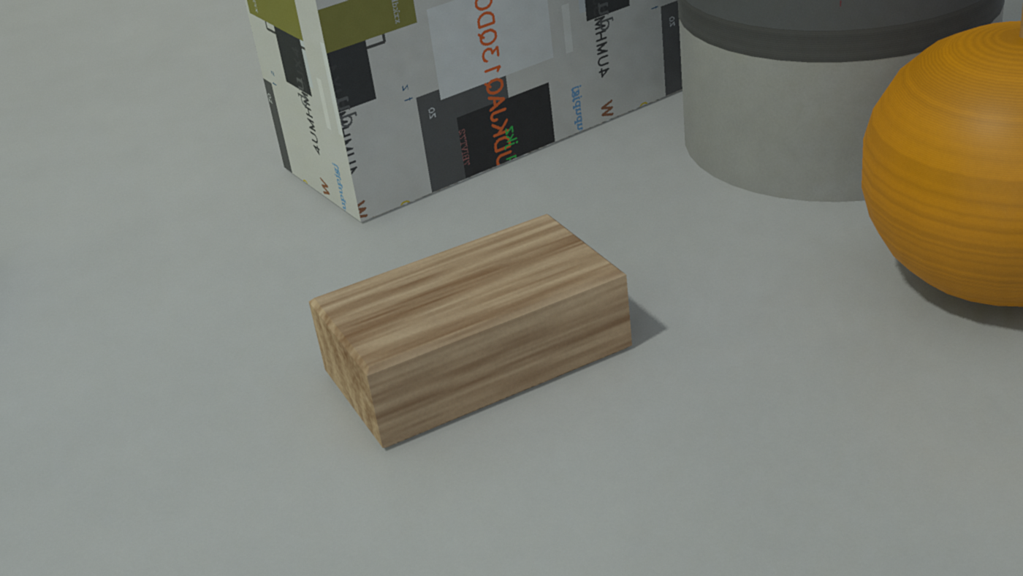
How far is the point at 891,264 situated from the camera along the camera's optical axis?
308 millimetres

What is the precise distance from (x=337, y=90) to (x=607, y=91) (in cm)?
9.4

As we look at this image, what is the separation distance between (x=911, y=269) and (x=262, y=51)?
19.6 centimetres

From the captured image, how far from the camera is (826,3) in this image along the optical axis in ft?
1.013

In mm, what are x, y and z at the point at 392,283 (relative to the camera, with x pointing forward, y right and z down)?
(286, -27, -1)

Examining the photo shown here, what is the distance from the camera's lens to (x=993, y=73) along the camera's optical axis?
0.847ft

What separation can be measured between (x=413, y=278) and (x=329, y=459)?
46 millimetres

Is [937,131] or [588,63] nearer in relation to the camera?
[937,131]

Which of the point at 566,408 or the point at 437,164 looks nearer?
the point at 566,408

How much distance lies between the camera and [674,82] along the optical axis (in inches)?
16.00

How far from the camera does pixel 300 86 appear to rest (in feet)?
1.166

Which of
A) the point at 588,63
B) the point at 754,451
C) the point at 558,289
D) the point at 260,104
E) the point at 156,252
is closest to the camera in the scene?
the point at 754,451

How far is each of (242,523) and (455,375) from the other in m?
0.054

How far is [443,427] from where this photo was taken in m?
0.274

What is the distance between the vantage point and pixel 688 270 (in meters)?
0.317

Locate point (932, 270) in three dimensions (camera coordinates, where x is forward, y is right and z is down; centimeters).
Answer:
(27.4, 9.2, -0.4)

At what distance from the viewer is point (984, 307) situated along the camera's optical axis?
0.946 feet

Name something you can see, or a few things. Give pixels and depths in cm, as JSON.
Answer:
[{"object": "block", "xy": [470, 327], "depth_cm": 26.7}]
